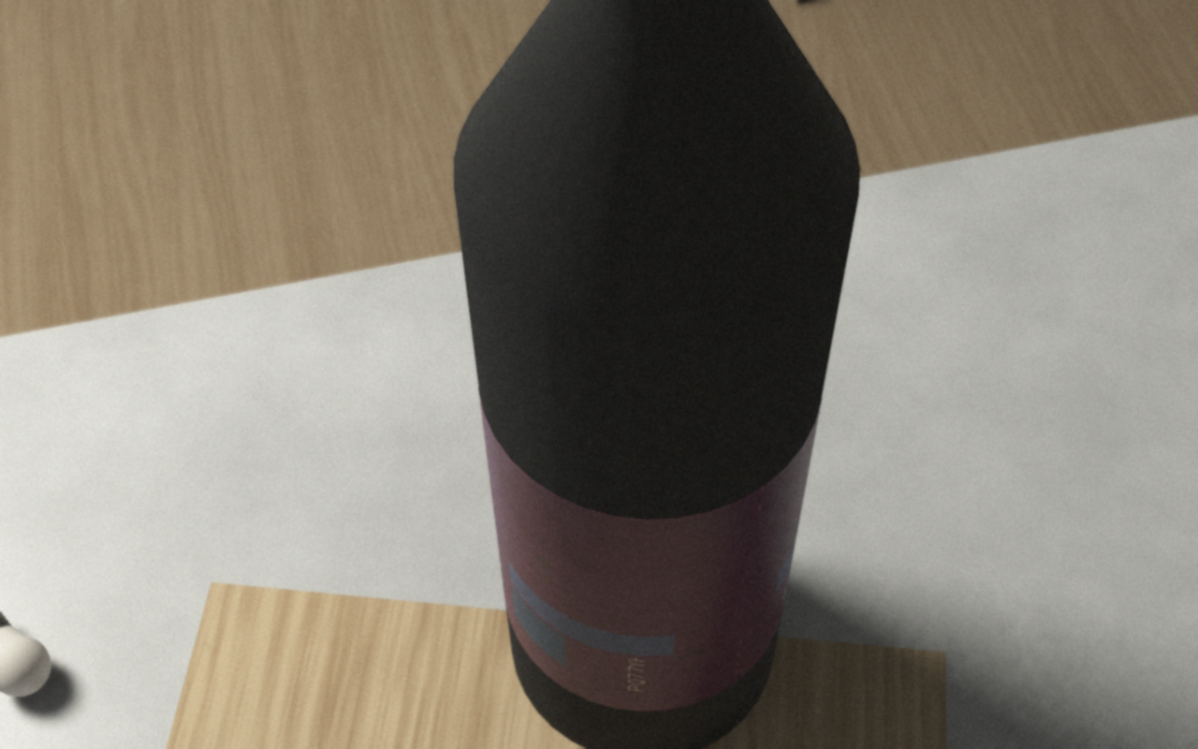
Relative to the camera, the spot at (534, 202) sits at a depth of 33 centimetres.
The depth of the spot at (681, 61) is 30 centimetres.
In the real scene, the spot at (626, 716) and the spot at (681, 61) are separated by 25 centimetres, point to point.
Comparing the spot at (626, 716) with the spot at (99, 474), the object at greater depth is the spot at (99, 474).
